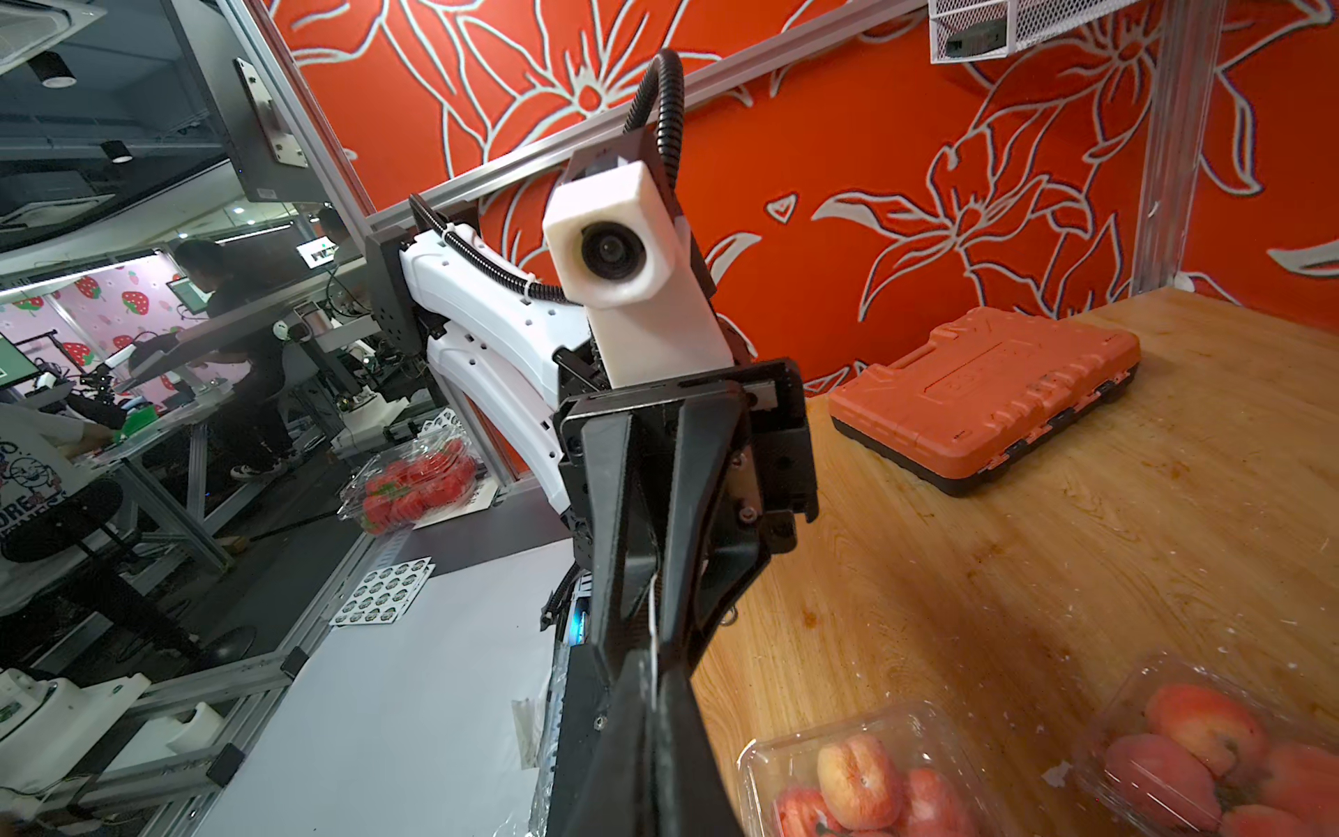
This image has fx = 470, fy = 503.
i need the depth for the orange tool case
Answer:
That's 519 mm.
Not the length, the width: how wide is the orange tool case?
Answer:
274 mm wide.
